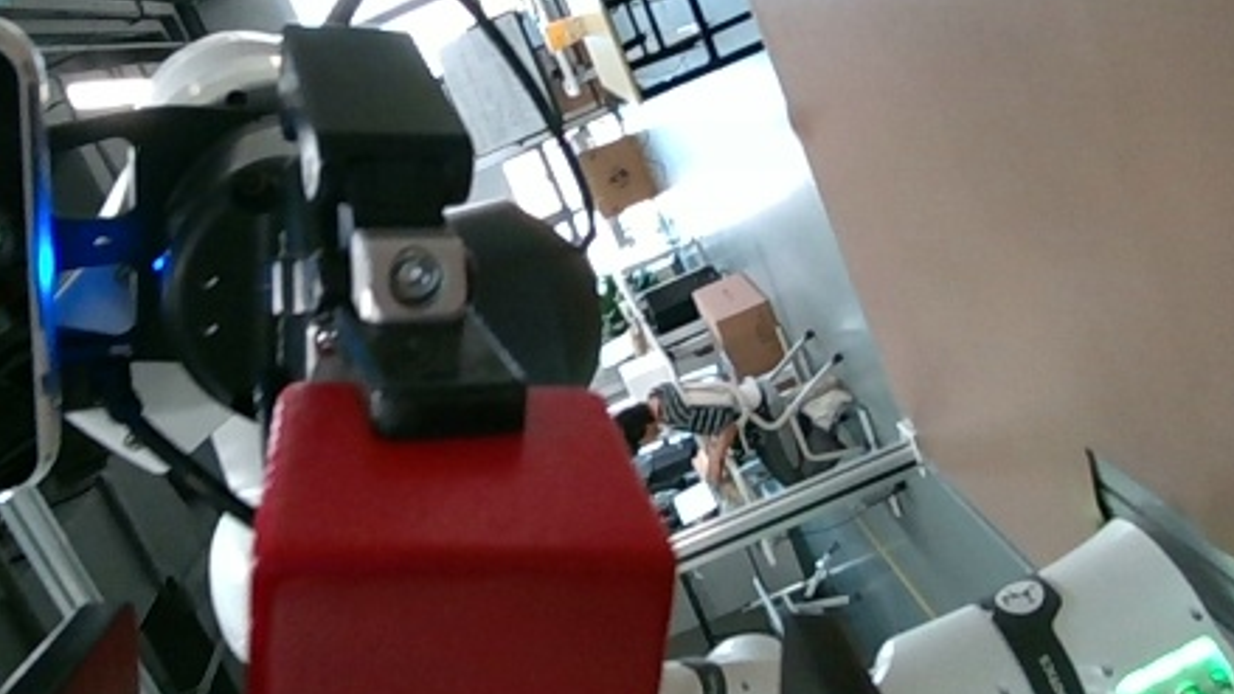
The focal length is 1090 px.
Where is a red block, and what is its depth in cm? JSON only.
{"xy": [462, 599], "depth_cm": 14.7}
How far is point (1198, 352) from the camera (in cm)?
67.0
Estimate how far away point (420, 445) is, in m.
0.167
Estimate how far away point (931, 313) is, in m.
1.177
